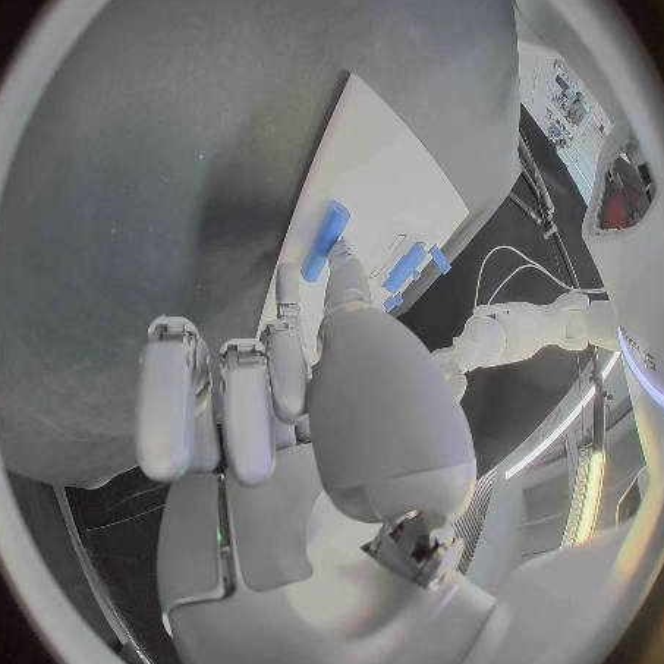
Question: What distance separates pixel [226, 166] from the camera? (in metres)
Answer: About 0.065m.

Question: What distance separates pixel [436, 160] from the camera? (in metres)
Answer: About 0.138m.

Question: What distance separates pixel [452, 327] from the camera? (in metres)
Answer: About 0.736m.

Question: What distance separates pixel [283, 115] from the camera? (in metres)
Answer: About 0.062m.

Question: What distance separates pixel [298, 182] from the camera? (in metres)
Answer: About 0.095m.

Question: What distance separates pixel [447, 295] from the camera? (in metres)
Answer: About 0.724m.

